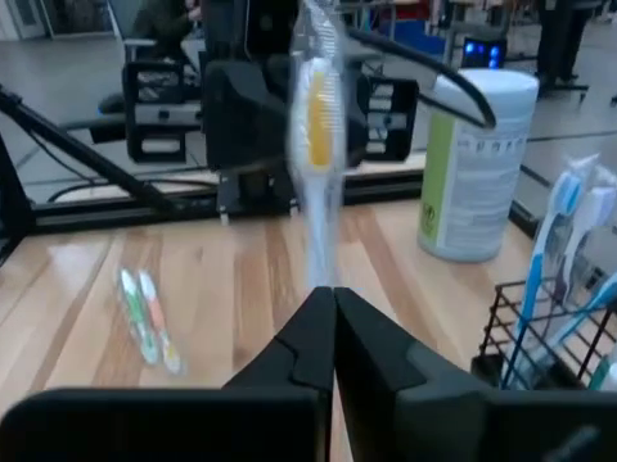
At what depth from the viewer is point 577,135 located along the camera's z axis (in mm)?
3250

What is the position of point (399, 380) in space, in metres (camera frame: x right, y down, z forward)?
(0.013, 0.022, 0.061)

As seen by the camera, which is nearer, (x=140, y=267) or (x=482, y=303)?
(x=482, y=303)

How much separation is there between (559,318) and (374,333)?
30.6 centimetres

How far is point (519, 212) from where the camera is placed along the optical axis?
611 millimetres

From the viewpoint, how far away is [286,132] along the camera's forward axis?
0.192m

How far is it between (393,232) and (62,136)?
0.476 meters

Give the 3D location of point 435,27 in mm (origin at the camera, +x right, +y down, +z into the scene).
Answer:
(1623, -2622, 5398)

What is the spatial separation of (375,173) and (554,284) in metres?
0.432

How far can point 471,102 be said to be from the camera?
1.427 ft

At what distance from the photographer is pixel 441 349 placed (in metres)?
0.412

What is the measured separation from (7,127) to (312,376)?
652 millimetres

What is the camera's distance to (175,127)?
0.788ft

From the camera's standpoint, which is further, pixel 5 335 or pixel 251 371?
pixel 5 335

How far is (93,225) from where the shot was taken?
621 millimetres

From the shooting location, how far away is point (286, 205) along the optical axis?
0.645m

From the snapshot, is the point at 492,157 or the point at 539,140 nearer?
the point at 492,157
